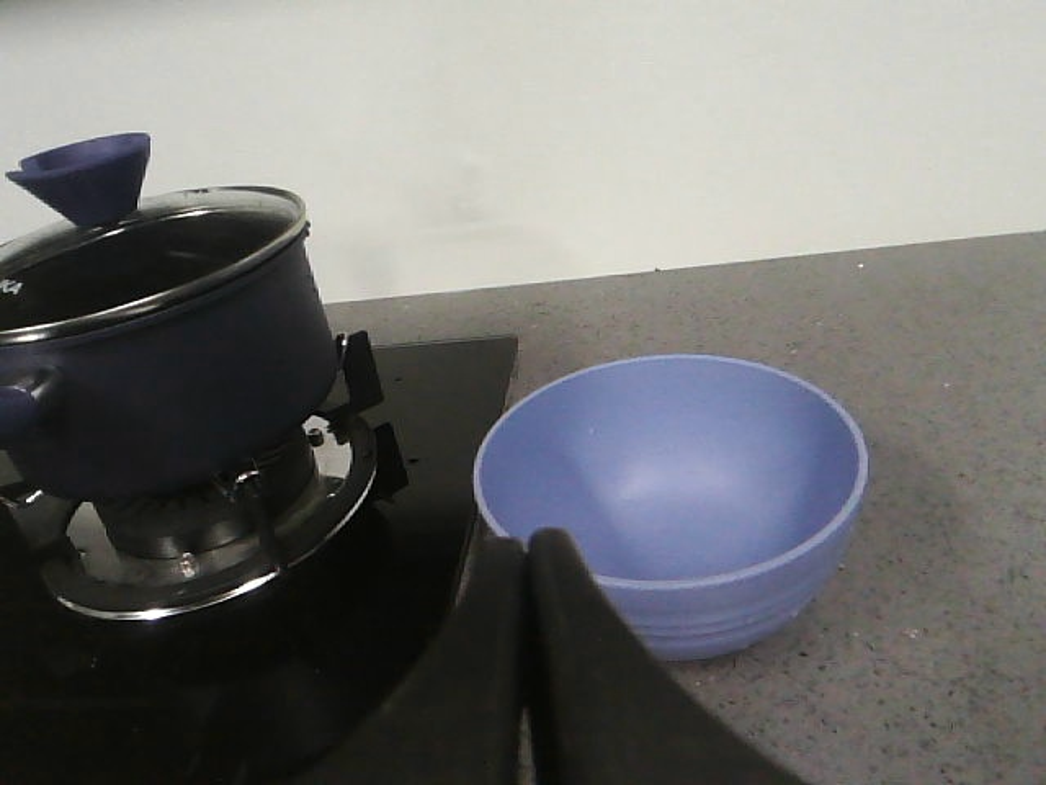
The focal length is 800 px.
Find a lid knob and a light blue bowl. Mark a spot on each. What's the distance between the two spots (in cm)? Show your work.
Lid knob: at (89, 179), depth ≈ 36.5 cm
Light blue bowl: at (703, 478), depth ≈ 36.9 cm
Difference across the image ≈ 31.1 cm
Depth difference = 36.9 − 36.5 = 0.4 cm
Distance = √(difference across the image² + depth difference²) = √(31.1² + 0.4²) = 31.1 cm
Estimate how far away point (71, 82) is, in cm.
59.2
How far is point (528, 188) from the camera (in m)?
0.626
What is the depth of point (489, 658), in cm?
8.0
